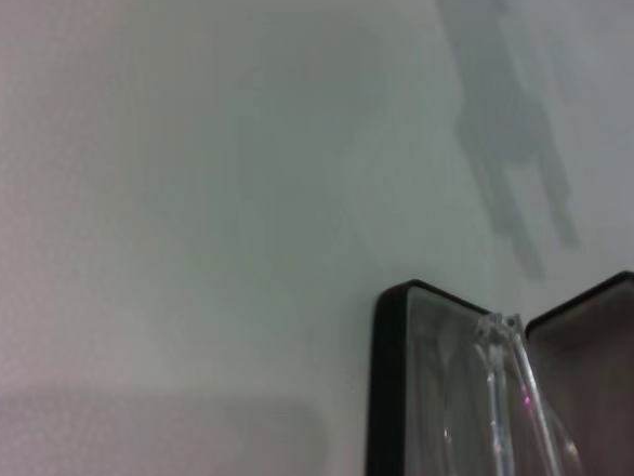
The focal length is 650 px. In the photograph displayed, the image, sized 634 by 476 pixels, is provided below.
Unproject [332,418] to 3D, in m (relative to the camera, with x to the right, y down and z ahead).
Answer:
(0.005, 0.055, 0.199)

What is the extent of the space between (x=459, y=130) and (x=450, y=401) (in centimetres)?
12.9

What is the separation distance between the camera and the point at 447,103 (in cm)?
29.3

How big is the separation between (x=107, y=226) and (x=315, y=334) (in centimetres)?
7.2

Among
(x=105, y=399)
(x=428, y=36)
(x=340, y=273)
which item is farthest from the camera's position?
(x=428, y=36)

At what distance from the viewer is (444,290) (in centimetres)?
25.3

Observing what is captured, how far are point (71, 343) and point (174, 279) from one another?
0.105ft

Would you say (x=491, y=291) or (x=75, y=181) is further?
(x=491, y=291)

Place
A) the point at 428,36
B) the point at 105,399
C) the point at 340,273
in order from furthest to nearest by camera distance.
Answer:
the point at 428,36
the point at 340,273
the point at 105,399

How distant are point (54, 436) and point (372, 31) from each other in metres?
0.195

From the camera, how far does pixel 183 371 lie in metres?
0.171

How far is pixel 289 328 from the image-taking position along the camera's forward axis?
0.198 metres

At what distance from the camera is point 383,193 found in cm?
24.6

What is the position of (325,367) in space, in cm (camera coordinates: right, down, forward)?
(0.3, 4.0, 20.3)

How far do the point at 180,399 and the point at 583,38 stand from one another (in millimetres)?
370

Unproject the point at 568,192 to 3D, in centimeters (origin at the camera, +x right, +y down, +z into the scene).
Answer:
(13.4, -2.5, 34.9)

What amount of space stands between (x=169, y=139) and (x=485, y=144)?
170 mm

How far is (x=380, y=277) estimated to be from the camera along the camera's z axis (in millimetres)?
231

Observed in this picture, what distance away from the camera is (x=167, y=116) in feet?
0.620

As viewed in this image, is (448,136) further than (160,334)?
Yes

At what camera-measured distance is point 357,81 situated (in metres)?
0.253

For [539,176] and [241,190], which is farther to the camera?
[539,176]

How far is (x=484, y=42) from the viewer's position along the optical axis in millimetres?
332
